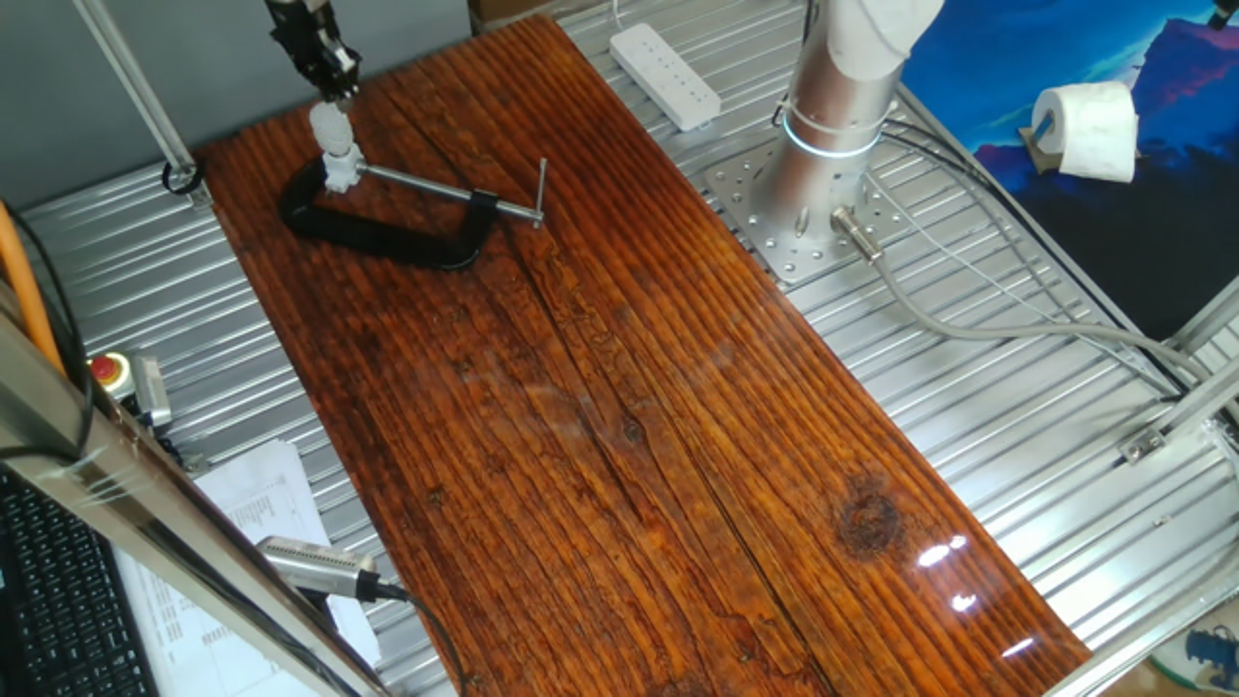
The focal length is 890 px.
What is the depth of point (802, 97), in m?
1.064
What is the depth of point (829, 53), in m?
0.983
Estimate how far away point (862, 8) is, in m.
0.907
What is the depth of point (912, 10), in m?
0.913
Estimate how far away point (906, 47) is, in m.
0.963
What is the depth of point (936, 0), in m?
0.908
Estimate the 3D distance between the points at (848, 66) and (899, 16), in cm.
8.0
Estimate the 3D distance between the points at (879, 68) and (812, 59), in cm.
7.9
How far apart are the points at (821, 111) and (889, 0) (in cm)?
17.2
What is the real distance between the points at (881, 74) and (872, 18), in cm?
9.0
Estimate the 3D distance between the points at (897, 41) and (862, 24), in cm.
5.1
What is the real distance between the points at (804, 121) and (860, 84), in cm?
9.5
